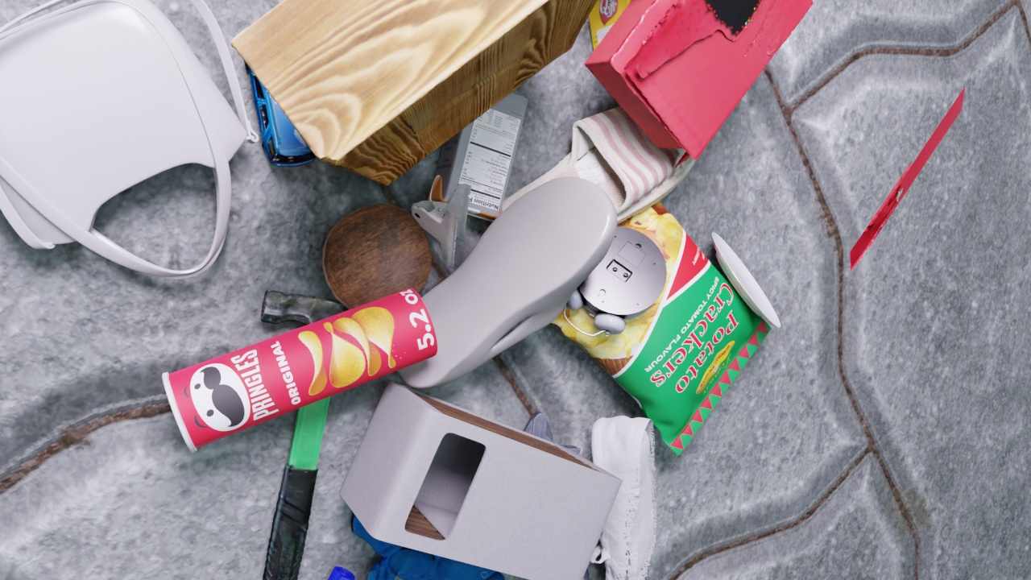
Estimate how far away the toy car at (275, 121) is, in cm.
65.7
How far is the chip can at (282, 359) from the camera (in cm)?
64.5
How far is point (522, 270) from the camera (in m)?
0.684
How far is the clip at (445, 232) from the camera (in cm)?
70.7
